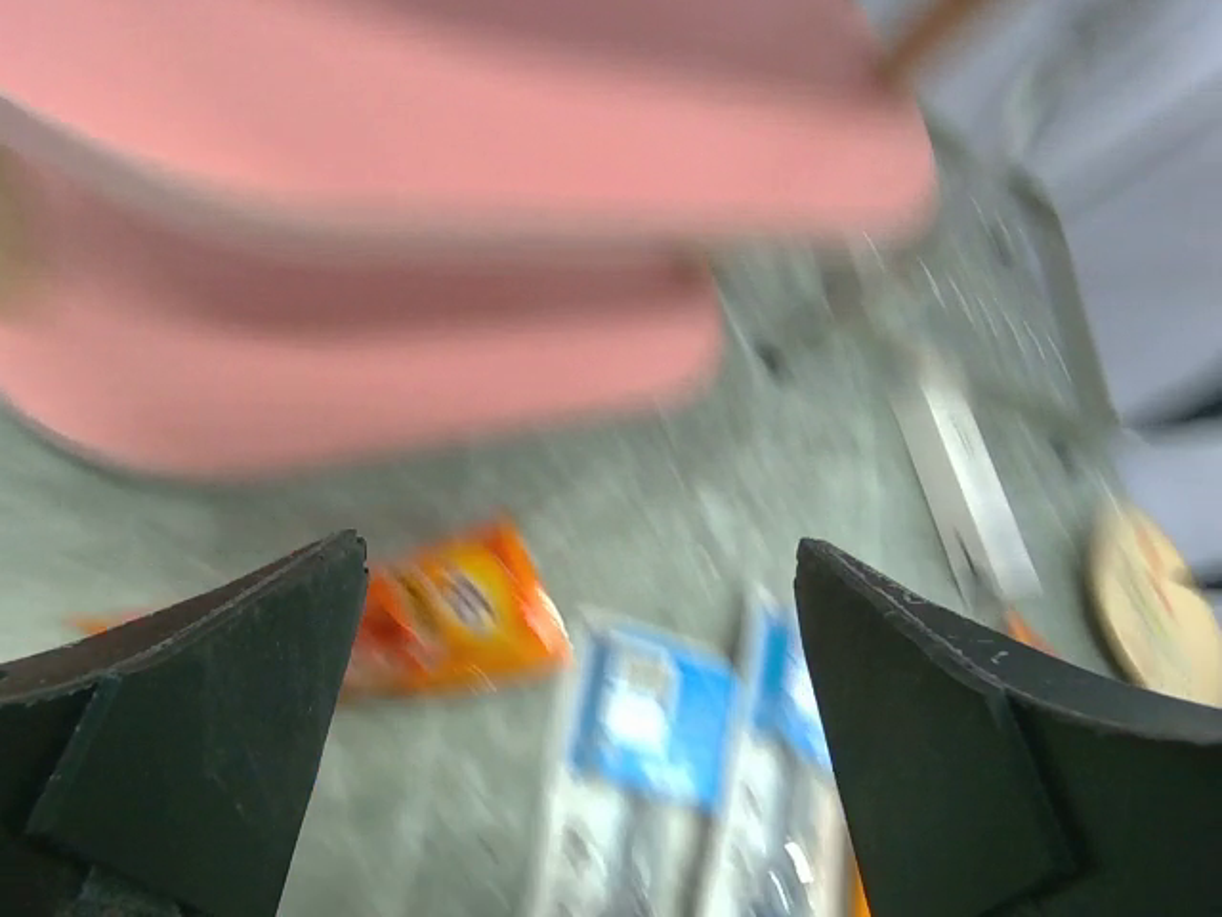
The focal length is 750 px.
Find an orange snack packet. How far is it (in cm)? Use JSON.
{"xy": [449, 612], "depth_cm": 31.6}
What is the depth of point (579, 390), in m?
0.405
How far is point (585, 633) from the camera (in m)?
0.385
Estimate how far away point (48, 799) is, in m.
0.066
